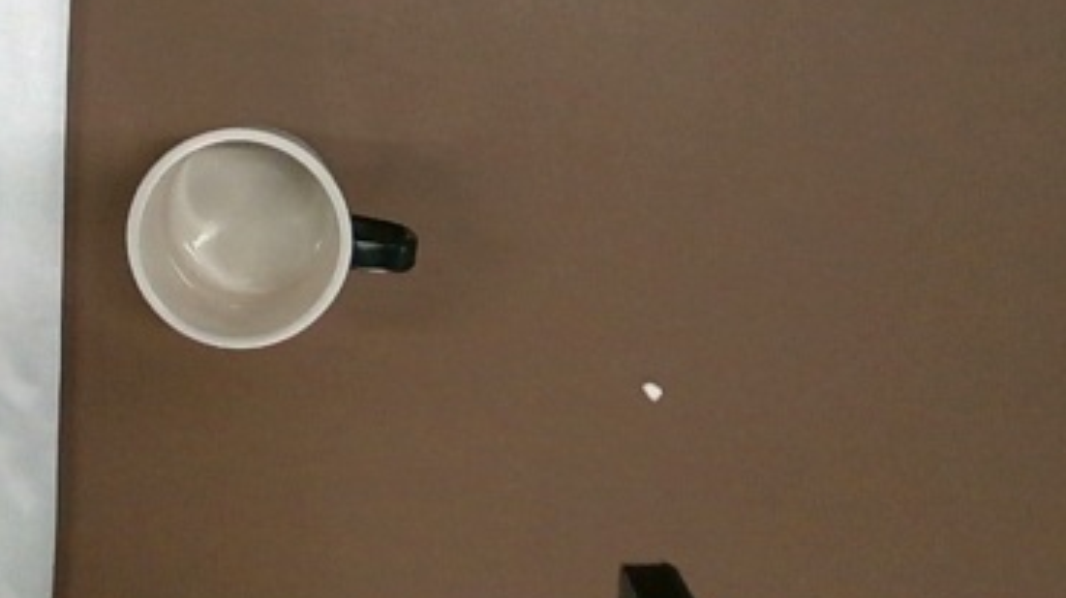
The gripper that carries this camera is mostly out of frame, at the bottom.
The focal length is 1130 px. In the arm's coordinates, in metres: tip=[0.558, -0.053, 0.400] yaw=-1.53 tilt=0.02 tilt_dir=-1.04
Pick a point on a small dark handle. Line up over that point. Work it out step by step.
Small dark handle: pixel (384, 245)
Spot straight below the gripper: (330, 232)
Offset right in the picture ~ 0.024 m
Offset up in the picture ~ -0.006 m
Picture right, in the arm's axes = (cos(yaw), sin(yaw)) = (cos(-1.53), sin(-1.53)) = (0.041, -0.999)
Picture up, in the arm's axes = (-sin(yaw), cos(yaw)) = (0.999, 0.041)
Move = offset right * picture right + offset up * picture up = 0.024 * (0.041, -0.999) + (-0.006) * (0.999, 0.041) = (-0.005, -0.024) m
New position = tip + move = (0.558, -0.053) + (-0.005, -0.024) = (0.553, -0.077) m
Distance to move = sqrt((-0.005)**2 + (-0.024)**2) = 0.025 m
Already lined up (within 0.02 m)? 0.025 >= 0.02, so no
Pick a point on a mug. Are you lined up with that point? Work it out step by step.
Mug: pixel (242, 233)
Spot straight below the gripper: (330, 232)
Offset right in the picture ~ -0.044 m
Offset up in the picture ~ -0.010 m
Picture right, in the arm's axes = (cos(yaw), sin(yaw)) = (cos(-1.53), sin(-1.53)) = (0.041, -0.999)
Picture up, in the arm's axes = (-sin(yaw), cos(yaw)) = (0.999, 0.041)
Move = offset right * picture right + offset up * picture up = -0.044 * (0.041, -0.999) + (-0.010) * (0.999, 0.041) = (-0.012, 0.044) m
New position = tip + move = (0.558, -0.053) + (-0.012, 0.044) = (0.546, -0.009) m
Distance to move = sqrt((-0.012)**2 + 0.044**2) = 0.046 m
Lined up (within 0.02 m)? 0.046 >= 0.02, so no
